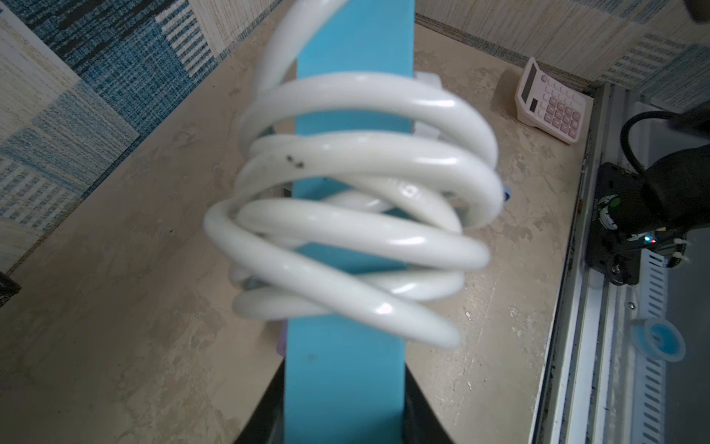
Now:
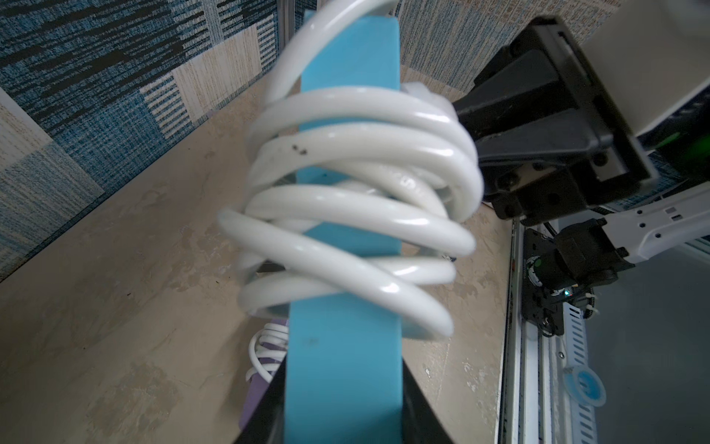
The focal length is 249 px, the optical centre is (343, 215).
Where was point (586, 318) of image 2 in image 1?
[670, 266]
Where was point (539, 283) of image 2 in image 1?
[613, 226]
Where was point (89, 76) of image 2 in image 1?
[101, 2]
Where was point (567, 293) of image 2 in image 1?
[648, 239]
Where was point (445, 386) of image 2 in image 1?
[487, 329]
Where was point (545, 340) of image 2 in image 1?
[612, 288]
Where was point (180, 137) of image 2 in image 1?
[204, 75]
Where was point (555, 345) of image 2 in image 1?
[625, 294]
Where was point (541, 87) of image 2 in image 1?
moved
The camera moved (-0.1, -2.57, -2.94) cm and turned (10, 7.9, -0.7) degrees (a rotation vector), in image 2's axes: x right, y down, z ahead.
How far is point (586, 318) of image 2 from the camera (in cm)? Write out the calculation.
Match in image 1: (670, 266)
Lens distortion: small
With the camera's turn undone = (670, 266) rotated by (-10, -7.9, 0.7) degrees = (602, 305)
Shift in x = 602 − 586 = 16 px
Pixels from centre = 602 − 343 = 259 px
Depth = (focal length × move right − pixels from centre × move ahead) / shift = (249 × (-0.1) − 259 × (-2.94)) / 16 = (-24.9 − (-761.46)) / 16 = 736.56 / 16 = 46.0 cm
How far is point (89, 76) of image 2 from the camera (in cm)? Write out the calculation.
Match in image 1: (101, 2)
Lens distortion: small, but non-square pixels can throw off triangulation
Depth by eye ≈ 34.9 cm
